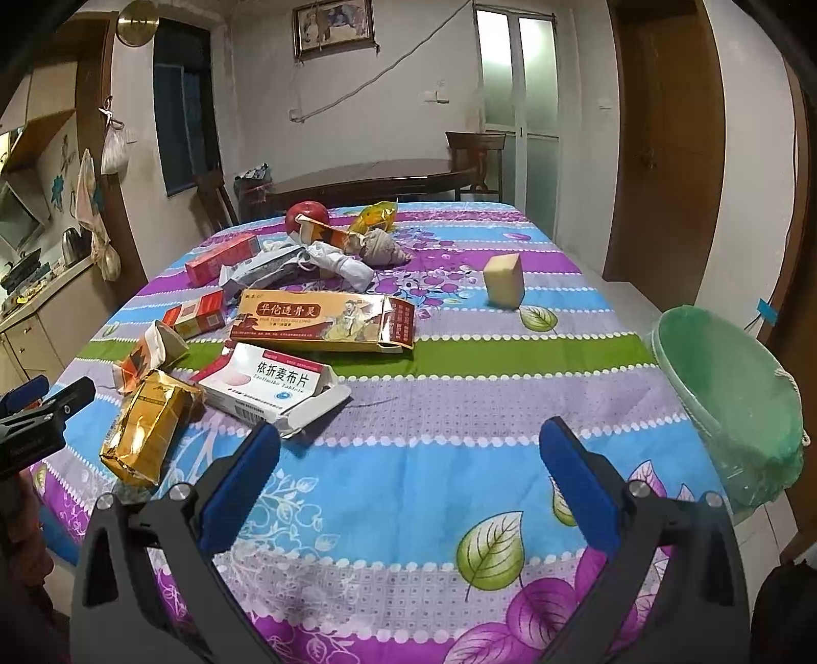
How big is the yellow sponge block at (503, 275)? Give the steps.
Actual span ≈ 5.3 cm
Edges: (500, 255), (508, 308)
Span in the image = √((508 − 500)² + (308 − 255)²) = 54 px
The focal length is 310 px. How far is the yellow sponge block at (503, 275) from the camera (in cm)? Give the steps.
Distance = focal length × actual span / span in the image = 310 × 5.3 / 54 = 30.4 cm
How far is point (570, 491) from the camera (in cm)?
8.0
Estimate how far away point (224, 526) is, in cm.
6.2
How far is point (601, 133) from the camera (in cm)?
147.0
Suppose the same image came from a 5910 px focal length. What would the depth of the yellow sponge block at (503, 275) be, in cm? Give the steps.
Distance = focal length × actual span / span in the image = 5910 × 5.3 / 54 = 580.1 cm
